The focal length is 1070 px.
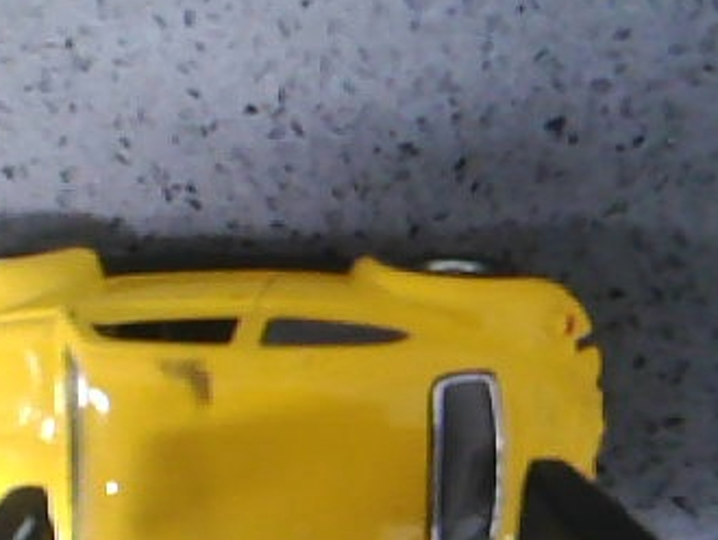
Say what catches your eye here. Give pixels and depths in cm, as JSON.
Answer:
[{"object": "beetle", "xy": [244, 430], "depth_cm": 13.2}]

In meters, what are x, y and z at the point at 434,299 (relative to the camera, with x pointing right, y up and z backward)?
(0.010, -0.004, -0.144)

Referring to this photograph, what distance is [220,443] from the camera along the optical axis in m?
0.13

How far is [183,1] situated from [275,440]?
0.07 metres

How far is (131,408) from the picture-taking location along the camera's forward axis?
0.433ft

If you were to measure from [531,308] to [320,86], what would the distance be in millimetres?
46

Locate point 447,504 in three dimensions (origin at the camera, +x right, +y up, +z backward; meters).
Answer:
(0.011, -0.029, -0.137)

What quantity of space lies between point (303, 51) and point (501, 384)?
58 mm

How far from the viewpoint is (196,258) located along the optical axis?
0.17 m

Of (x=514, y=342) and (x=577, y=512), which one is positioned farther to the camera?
(x=514, y=342)

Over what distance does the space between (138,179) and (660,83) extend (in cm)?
7.9

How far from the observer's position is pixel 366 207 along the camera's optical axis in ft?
0.54

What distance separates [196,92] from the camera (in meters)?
0.16

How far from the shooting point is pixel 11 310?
0.14 m

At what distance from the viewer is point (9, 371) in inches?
5.47

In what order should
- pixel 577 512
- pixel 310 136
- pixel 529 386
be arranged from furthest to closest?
pixel 310 136
pixel 529 386
pixel 577 512

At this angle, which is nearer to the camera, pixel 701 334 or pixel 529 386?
pixel 529 386

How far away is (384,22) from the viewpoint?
0.16 m
